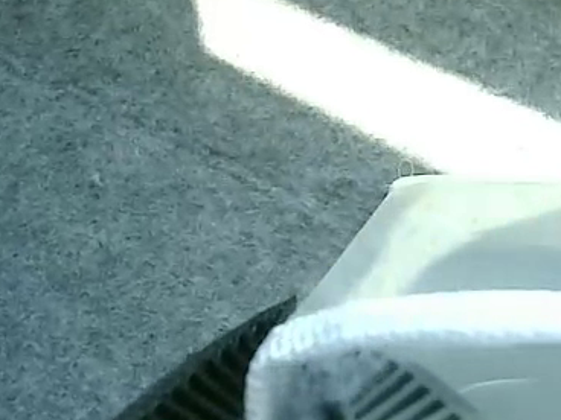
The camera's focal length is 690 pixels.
From this vantage point, how far off is the point at (66, 356)? Give it in millimetres. No need to be exact. Just the number.
Answer: 281
Which object, the point at (5, 101) or the point at (316, 369), has more distance to the camera?
Answer: point at (5, 101)
Straight-line distance, the point at (16, 49) to the point at (76, 12)? Give it in millimetres. No need to be exact. Just the number.
Answer: 31
I want to know how far the point at (363, 212) is from the camera. Give it in millimetres. No need to be exact. Just the number.
Answer: 292
From this vantage point, how far off is the point at (16, 49)? Give it in millimetres. No need to be exact. Just the number.
Answer: 313
